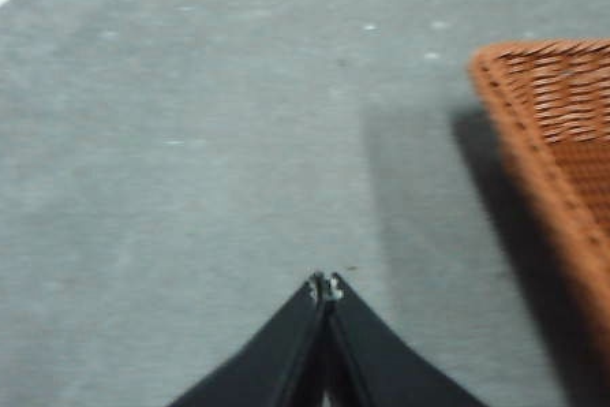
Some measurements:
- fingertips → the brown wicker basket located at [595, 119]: 30.9 cm
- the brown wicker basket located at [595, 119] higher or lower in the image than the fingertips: higher
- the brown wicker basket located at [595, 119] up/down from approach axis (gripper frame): down by 3.5 cm
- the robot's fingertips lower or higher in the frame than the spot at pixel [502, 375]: higher
